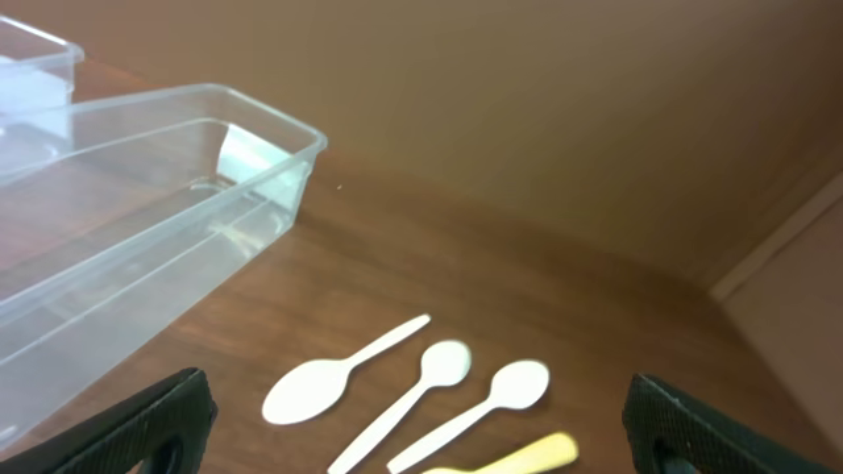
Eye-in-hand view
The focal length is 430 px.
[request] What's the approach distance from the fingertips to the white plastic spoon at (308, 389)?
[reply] Around 6 in.
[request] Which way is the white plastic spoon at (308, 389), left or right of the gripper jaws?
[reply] Left.
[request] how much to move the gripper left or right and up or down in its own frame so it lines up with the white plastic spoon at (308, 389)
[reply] 3 in to the left, 6 in down.
